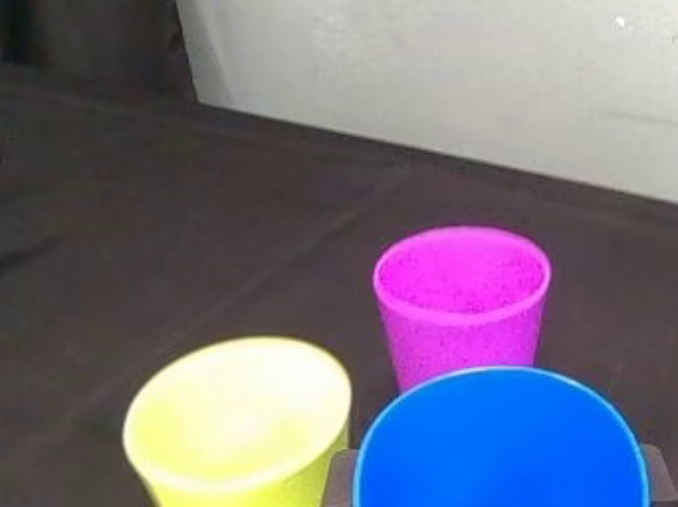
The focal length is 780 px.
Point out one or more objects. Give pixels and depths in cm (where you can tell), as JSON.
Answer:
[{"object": "yellow-green cup", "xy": [236, 442], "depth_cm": 25.6}, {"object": "purple cup", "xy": [458, 304]}]

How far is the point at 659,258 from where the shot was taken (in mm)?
427

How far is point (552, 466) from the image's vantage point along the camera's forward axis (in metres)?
0.18

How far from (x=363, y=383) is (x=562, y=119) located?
53.5cm

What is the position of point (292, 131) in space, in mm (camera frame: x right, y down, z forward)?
(-36, -98, 650)

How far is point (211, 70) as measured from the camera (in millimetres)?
1134

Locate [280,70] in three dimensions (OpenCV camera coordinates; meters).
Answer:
(-0.072, -0.235, 1.045)

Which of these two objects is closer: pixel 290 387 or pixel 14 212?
pixel 290 387

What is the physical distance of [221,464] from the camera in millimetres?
253

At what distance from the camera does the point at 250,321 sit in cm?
41.5

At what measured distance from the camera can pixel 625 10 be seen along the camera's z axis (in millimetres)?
714

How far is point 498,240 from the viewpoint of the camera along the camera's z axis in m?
0.30

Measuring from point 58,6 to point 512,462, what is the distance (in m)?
0.90

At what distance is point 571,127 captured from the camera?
80.0 centimetres

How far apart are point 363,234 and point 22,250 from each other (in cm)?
21.0

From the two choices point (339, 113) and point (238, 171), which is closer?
point (238, 171)

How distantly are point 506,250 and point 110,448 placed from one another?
186 mm

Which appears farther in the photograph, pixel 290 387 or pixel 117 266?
pixel 117 266
